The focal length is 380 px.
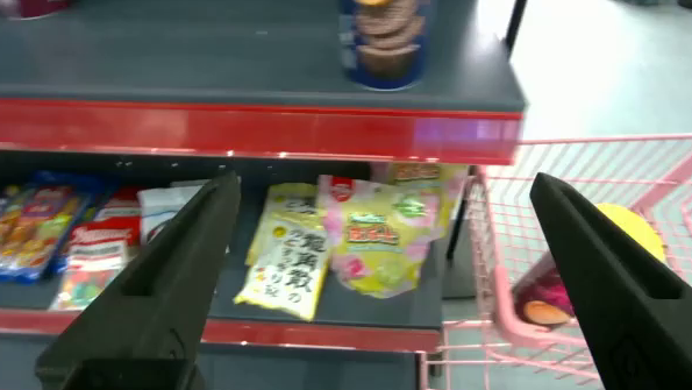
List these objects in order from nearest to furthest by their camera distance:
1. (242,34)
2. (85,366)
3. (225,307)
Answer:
(85,366) → (242,34) → (225,307)

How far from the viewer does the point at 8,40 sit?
1.251 ft

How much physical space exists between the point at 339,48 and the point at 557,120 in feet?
6.160

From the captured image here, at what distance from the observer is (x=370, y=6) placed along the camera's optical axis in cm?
24.9

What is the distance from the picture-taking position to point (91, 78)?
31.8cm

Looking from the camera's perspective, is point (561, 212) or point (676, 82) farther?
point (676, 82)

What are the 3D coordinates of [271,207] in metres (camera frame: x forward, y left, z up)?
(0.733, 0.142, -0.025)

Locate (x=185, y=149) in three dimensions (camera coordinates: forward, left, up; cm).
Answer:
(30.7, 12.8, 3.6)

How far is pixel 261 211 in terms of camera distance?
75.2 cm

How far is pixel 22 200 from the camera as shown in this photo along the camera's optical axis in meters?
0.751

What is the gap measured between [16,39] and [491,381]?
3.750 feet

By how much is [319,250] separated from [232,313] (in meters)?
0.173

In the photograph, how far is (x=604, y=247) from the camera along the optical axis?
0.089 metres

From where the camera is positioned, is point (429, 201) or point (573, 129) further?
point (573, 129)

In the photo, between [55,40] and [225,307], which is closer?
[55,40]

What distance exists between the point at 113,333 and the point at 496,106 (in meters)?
0.270

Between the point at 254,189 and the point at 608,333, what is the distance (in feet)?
2.451

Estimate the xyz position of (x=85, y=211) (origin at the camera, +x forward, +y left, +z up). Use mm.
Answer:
(747, 502, -32)

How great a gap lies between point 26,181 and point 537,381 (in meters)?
1.310

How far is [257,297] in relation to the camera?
61.7 cm

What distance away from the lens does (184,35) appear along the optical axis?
0.372m

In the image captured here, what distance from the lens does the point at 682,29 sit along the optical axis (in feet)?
7.958

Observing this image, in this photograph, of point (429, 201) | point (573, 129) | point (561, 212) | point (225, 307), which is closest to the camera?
point (561, 212)
